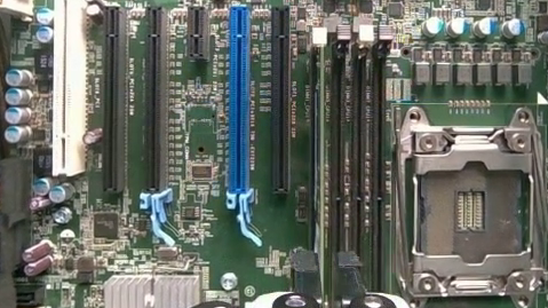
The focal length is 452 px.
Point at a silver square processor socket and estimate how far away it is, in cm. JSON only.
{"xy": [471, 205], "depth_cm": 22.9}
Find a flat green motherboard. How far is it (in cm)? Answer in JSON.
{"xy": [203, 147], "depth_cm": 22.8}
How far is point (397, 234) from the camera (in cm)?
22.8
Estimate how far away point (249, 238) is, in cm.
22.8
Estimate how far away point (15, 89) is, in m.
0.22
